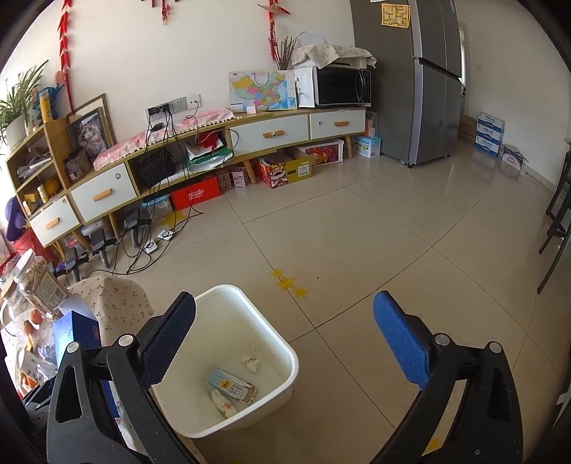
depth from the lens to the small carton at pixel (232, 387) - 42.1 centimetres
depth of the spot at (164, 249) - 88.9 centimetres
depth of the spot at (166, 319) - 7.8 centimetres
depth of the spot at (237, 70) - 104.9 centimetres
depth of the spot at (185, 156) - 104.8 centimetres
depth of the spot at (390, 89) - 115.5 centimetres
